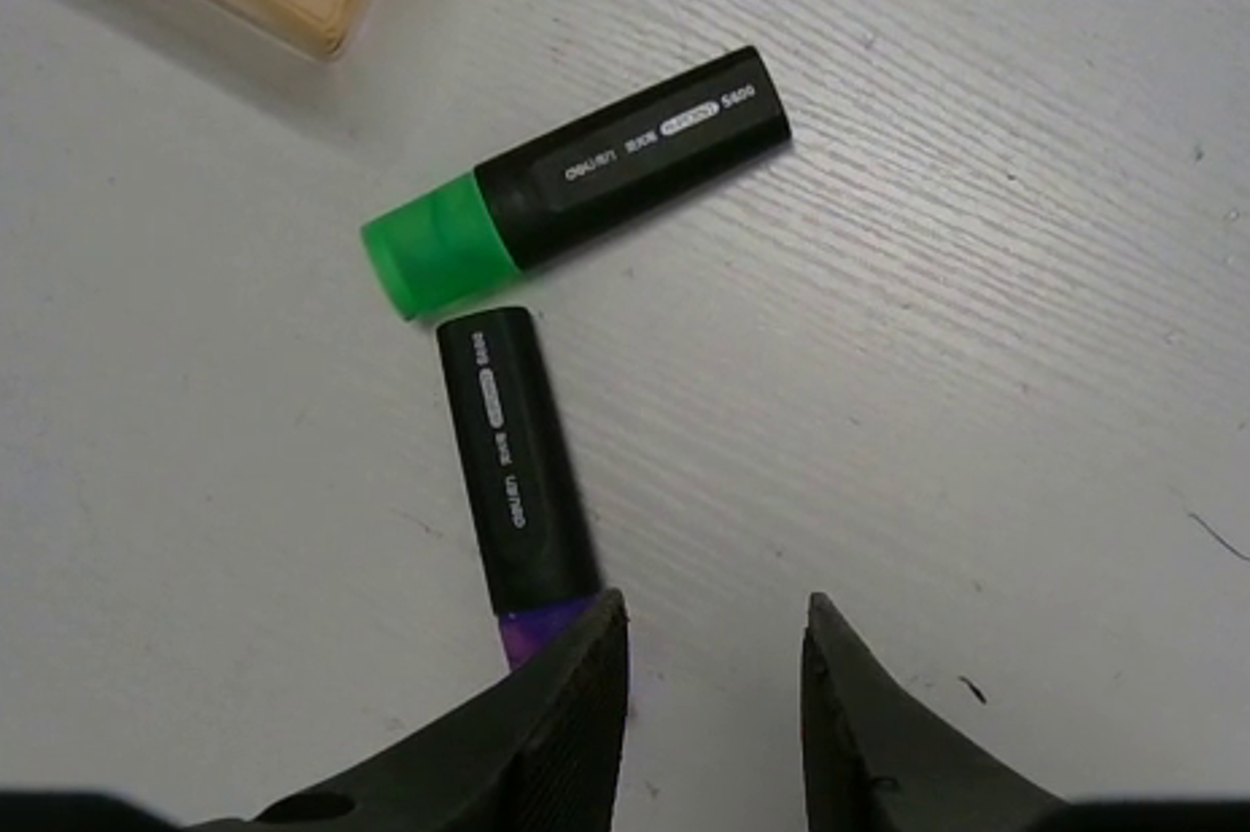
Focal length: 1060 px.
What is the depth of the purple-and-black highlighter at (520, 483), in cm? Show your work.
Physical size ≈ 2.5 cm
Edges: (470, 496), (572, 471)
Size in pixels = √((572 − 470)² + (496 − 471)²) = 105 px
Depth = focal length × physical size ÷ size in pixels = 1060 × 2.5 ÷ 105 = 25.2 cm
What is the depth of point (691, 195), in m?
0.257
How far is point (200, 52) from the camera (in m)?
0.267
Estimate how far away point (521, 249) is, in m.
0.249
